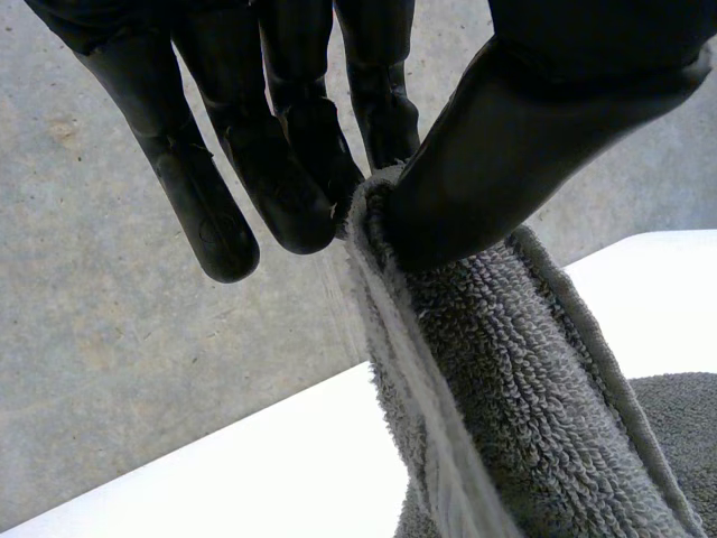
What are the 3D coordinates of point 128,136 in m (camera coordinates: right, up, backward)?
(-0.276, 0.163, -0.522)

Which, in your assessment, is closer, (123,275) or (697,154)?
(123,275)

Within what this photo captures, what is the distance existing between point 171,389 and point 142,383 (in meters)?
0.037

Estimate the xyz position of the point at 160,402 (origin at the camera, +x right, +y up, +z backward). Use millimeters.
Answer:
(-260, -170, -571)

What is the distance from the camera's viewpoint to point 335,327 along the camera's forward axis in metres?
0.679

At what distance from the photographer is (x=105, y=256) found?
524mm

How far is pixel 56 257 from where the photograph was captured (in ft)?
1.643

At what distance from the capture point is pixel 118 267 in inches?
20.94

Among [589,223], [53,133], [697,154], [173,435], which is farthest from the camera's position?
[697,154]

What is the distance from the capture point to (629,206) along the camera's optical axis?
840 millimetres

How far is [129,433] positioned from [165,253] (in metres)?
0.234

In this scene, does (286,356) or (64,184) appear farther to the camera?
(286,356)

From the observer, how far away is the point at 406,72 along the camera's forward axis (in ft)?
2.273

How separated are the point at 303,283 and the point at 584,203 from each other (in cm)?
51.9

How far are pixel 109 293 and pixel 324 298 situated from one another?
0.285m

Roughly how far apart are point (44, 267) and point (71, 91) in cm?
20.1

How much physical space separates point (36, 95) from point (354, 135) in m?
0.392

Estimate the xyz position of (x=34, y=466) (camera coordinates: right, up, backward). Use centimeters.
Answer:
(-38.0, -22.7, -51.0)

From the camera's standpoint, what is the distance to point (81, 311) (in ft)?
1.701

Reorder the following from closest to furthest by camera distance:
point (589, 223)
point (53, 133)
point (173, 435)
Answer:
point (53, 133) → point (173, 435) → point (589, 223)

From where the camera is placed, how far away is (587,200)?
0.782m

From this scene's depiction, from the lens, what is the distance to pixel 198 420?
1.959ft

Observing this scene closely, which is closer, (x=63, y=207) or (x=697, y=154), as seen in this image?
(x=63, y=207)
